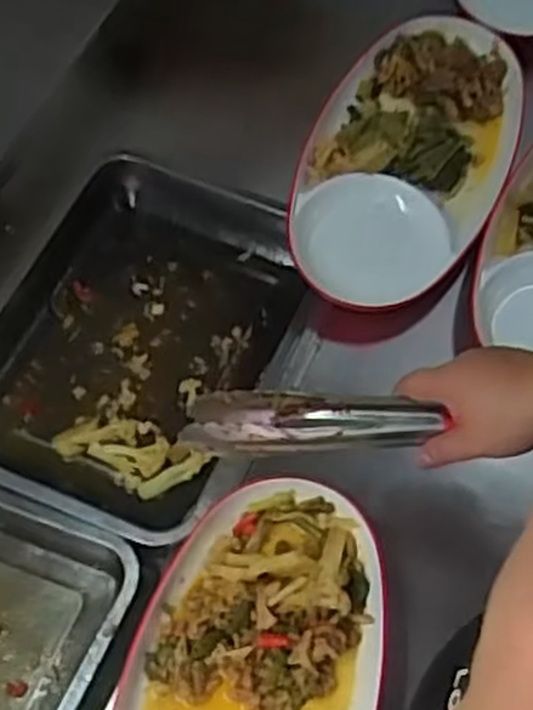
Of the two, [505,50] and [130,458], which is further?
[505,50]

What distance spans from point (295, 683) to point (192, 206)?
1.625 feet

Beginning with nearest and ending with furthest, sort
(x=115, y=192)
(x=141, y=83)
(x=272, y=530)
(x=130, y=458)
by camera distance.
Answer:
(x=272, y=530) → (x=130, y=458) → (x=115, y=192) → (x=141, y=83)

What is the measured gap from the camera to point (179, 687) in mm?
640

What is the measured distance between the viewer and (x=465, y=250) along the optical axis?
81.6 centimetres

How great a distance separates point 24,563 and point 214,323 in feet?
0.94

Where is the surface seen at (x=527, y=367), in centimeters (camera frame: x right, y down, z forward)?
(17.3, 0.8, 59.7)

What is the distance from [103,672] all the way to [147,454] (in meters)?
0.20

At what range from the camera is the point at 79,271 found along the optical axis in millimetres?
919

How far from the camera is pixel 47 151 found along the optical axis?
3.814ft

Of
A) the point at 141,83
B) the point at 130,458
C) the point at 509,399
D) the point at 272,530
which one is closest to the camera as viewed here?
the point at 509,399

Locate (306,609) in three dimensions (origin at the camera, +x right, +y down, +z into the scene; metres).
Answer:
(0.028, 0.186, 0.649)

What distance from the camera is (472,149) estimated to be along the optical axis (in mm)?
905

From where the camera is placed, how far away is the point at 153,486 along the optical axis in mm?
794

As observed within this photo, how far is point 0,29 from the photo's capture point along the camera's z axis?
1242 mm

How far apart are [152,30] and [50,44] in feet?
1.02

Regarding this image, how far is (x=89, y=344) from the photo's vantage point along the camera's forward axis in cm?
87.7

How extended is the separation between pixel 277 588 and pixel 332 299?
0.870 feet

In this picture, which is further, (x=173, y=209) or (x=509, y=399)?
(x=173, y=209)

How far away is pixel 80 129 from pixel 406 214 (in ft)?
1.57

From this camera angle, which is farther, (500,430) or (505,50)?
(505,50)

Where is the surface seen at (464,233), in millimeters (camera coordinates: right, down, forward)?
(178, -108, 834)

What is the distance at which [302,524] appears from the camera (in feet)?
2.32
